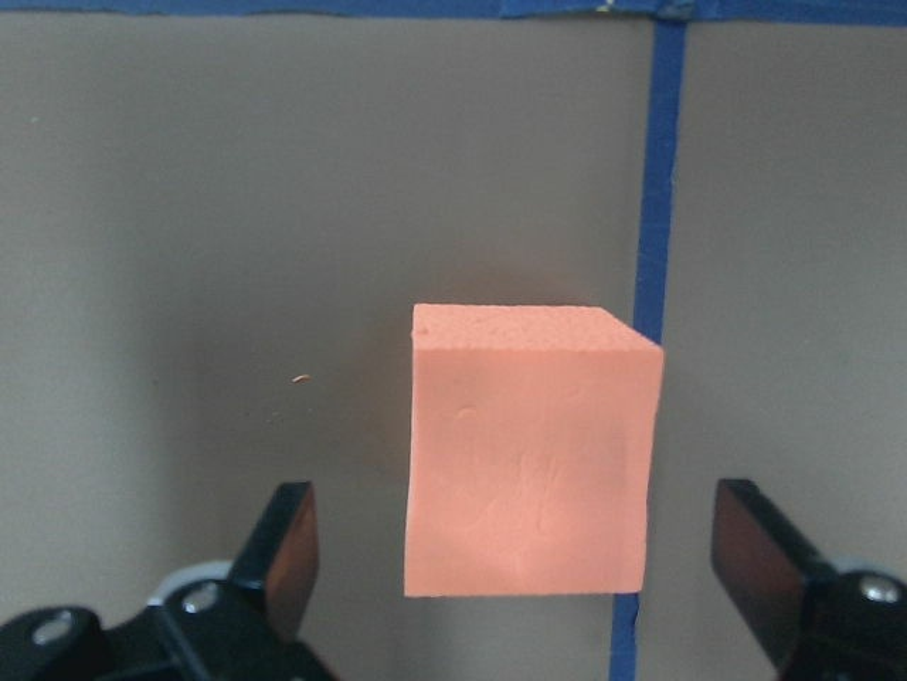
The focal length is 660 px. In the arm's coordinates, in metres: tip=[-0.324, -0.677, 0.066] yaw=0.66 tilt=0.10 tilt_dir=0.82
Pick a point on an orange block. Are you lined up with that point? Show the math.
Orange block: at (536, 397)
Going straight down, the gripper lands at: (512, 499)
Gap right in the image ≈ 0.005 m
Gap up in the image ≈ 0.025 m
Image right, in the arm's axes = (cos(yaw), sin(yaw)) = (cos(0.66), sin(0.66)) = (0.790, 0.613)
Image up, in the arm's axes = (-sin(yaw), cos(yaw)) = (-0.613, 0.790)
Move = gap right × image right + gap up × image up = 0.005 × (0.790, 0.613) + 0.025 × (-0.613, 0.790) = (-0.011, 0.023) m
New position = tip + move = (-0.324, -0.677) + (-0.011, 0.023) = (-0.335, -0.654) m
Length of the move = √((-0.011)² + 0.023²) = 0.025 m
Lined up (within 0.02 m)? 0.025 ≥ 0.02, so no
